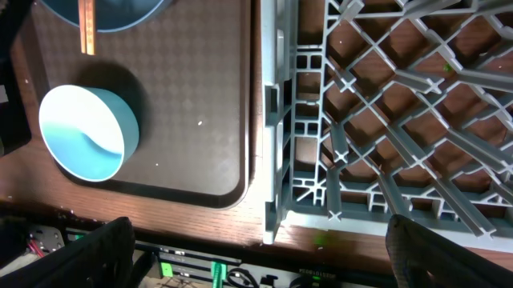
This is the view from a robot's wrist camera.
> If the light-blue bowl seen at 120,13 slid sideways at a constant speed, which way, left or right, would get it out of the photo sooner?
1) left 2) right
1
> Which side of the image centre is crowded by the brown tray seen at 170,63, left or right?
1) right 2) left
2
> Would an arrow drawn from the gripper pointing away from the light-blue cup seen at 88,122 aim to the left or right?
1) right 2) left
1
